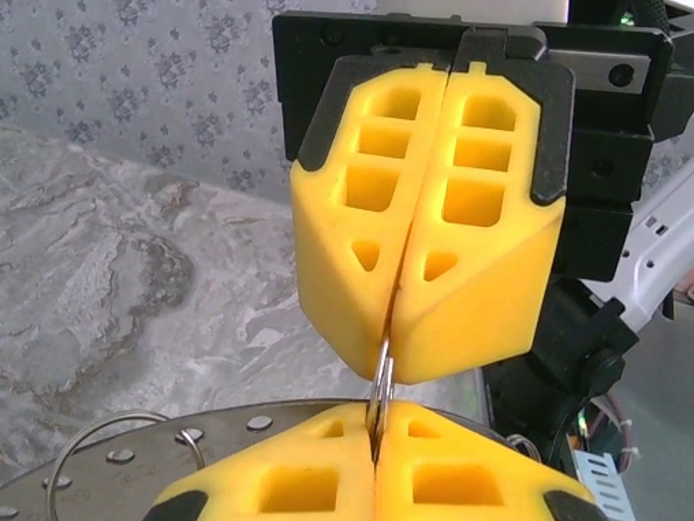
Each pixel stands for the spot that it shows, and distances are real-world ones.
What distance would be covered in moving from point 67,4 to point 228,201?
1.033 feet

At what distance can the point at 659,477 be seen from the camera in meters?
0.476

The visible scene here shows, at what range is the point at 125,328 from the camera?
1.489 feet

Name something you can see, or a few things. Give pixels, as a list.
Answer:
- keyring (123, 419)

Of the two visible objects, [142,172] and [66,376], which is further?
[142,172]

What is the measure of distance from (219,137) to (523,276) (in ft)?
2.243

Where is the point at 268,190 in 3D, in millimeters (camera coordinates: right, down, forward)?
(-110, -99, 757)

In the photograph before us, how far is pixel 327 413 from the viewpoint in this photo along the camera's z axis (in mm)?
87

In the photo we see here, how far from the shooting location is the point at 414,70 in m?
0.116

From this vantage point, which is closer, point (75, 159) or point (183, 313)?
point (183, 313)

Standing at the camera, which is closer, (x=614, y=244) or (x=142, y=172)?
(x=614, y=244)

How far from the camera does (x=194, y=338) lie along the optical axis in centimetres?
46.7

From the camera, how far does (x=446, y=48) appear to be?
0.424 ft

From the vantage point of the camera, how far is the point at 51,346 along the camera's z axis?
0.422 m

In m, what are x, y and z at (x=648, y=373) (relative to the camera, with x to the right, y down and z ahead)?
(0.339, 0.128, 0.594)

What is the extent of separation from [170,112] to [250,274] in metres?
0.296

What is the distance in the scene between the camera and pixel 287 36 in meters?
0.138

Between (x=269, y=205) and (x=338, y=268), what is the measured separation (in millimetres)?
589
